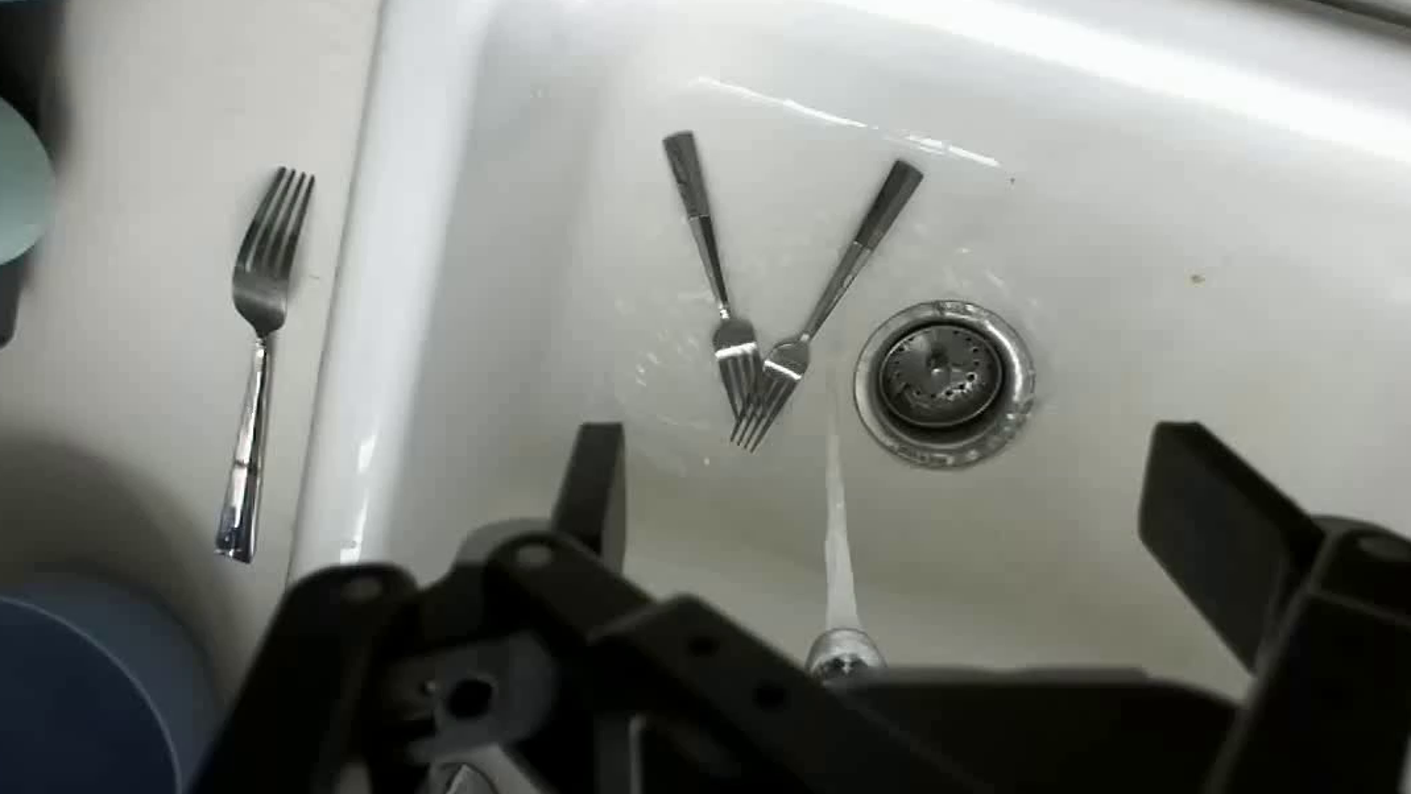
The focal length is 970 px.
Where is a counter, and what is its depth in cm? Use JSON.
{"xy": [186, 24], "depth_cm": 42.5}
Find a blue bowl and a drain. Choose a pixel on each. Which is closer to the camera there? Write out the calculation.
Blue bowl: pixel (20, 711), depth ≈ 53.2 cm
Drain: pixel (943, 372), depth ≈ 59.9 cm
Compare the depths: 53.2 < 59.9
Closer: blue bowl
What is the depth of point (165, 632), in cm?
48.5
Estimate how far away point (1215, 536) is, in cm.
14.0
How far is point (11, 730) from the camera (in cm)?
53.2
